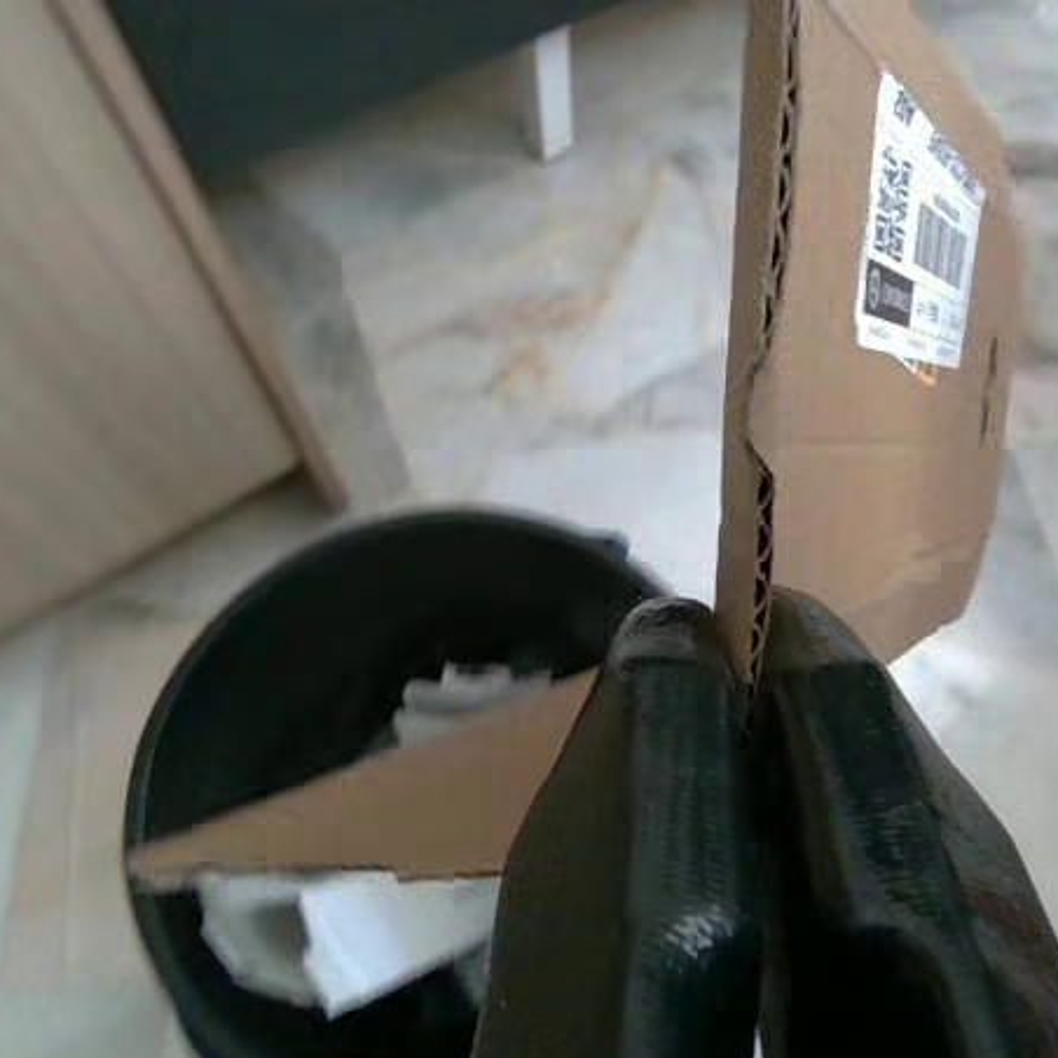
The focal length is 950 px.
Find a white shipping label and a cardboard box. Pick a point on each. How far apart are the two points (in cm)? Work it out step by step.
White shipping label: pixel (925, 209), depth ≈ 16.7 cm
Cardboard box: pixel (878, 256), depth ≈ 15.0 cm
Gap in the image plane ≈ 1.9 cm
Depth gap = 16.7 − 15.0 = 1.7 cm
Total distance = √(gap in the image plane² + depth gap²) = √(1.9² + 1.7²) = 2.5 cm
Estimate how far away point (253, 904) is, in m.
0.422
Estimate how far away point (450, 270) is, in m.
0.938
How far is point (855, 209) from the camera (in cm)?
14.0
